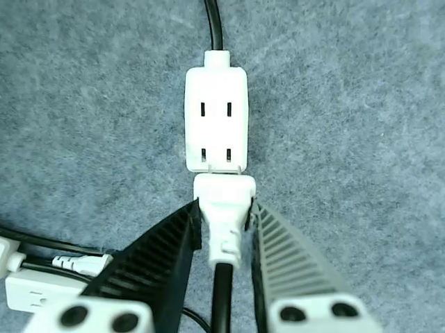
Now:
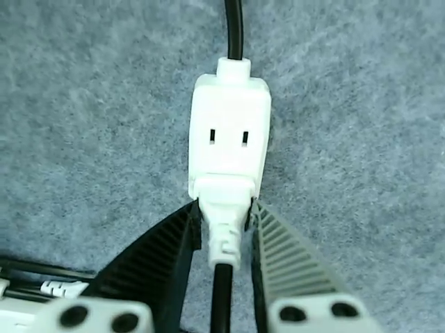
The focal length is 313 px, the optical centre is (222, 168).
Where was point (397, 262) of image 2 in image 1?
[358, 235]
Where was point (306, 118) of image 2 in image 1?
[269, 108]
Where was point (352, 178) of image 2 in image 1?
[312, 159]
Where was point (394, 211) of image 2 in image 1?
[350, 188]
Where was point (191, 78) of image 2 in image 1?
[176, 77]
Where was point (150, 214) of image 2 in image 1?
[145, 193]
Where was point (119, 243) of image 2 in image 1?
[120, 220]
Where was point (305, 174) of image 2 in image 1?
[272, 156]
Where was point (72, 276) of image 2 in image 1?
[79, 251]
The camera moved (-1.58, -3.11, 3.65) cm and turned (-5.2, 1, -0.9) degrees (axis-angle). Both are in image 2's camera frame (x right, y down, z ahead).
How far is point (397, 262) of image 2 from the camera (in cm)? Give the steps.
In image 1: (358, 235)
Lens distortion: small
Without the rotation = (358, 235) rotated by (5.2, -1, 0.9) degrees = (349, 207)
Shift in y = 207 − 262 = -55 px
Pixels from centre = 207 − 168 = 39 px
Depth = (focal length × move down − pixels from centre × move ahead) ÷ shift = (313 × (-3.11) − 39 × 3.65) ÷ (-55) = (-973.43 − 142.35) ÷ (-55) = -1115.78 ÷ (-55) = 20.3 cm
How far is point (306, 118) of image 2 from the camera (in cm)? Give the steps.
In image 1: (269, 108)
Lens distortion: small
Without the rotation = (269, 108) rotated by (5.2, -1, 0.9) degrees = (266, 79)
Shift in x = 266 − 306 = -40 px
Pixels from centre = 266 − 222 = 44 px
Depth = (focal length × move right − pixels from centre × move ahead) ÷ shift = (313 × (-1.58) − 44 × 3.65) ÷ (-40) = (-494.54 − 160.6) ÷ (-40) = -655.14 ÷ (-40) = 16.4 cm
